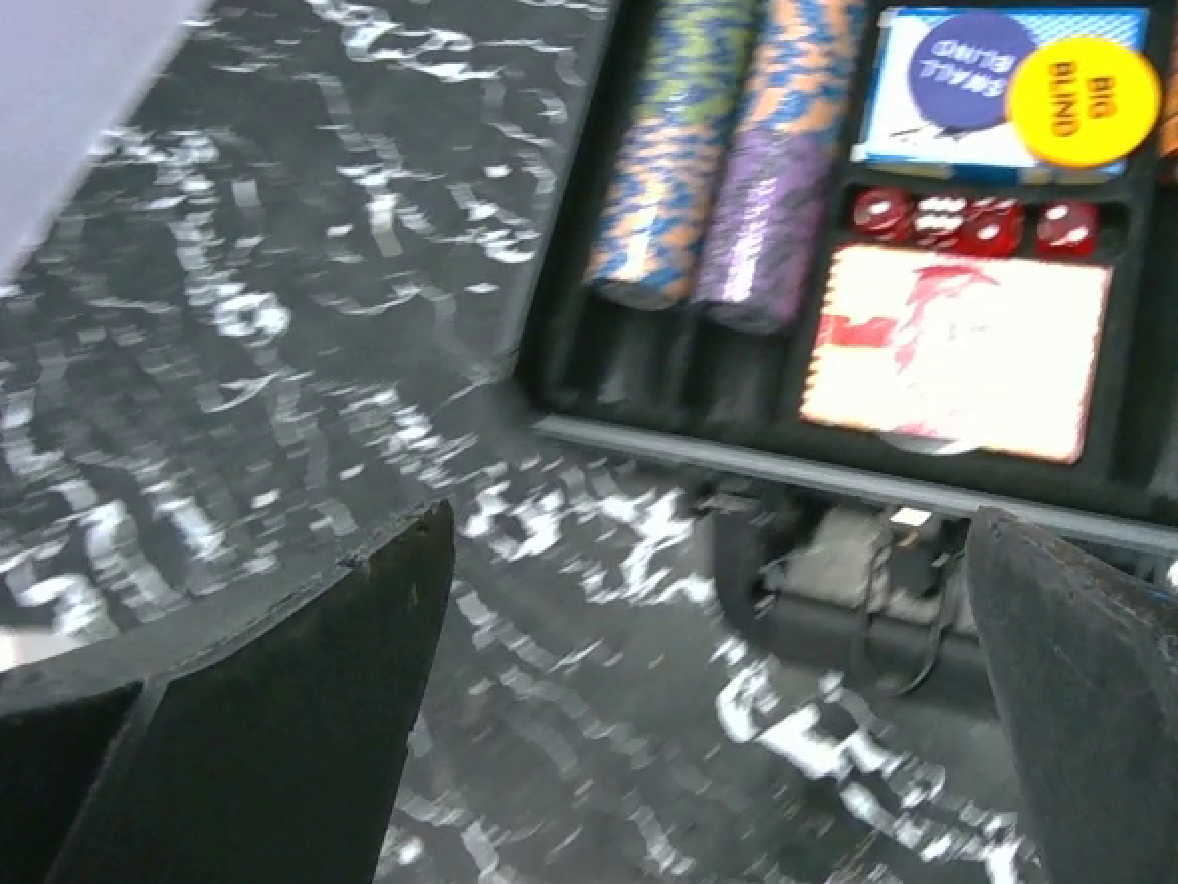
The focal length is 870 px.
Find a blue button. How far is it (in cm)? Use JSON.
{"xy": [959, 55], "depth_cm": 31.9}
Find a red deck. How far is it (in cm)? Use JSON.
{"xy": [959, 354], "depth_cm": 28.8}
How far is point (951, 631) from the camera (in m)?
0.284
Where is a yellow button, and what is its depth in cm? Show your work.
Position in the image: (1084, 103)
Opposite edges: (1008, 102), (1158, 102)
Size in the image = 1158 − 1008 = 150 px
True size ≈ 4.9 cm
Depth = focal length × true size / size in the image = 870 × 4.9 / 150 = 28.4 cm
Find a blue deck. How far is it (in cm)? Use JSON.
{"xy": [899, 131], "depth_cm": 32.2}
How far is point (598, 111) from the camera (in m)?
0.345
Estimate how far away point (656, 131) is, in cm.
33.3
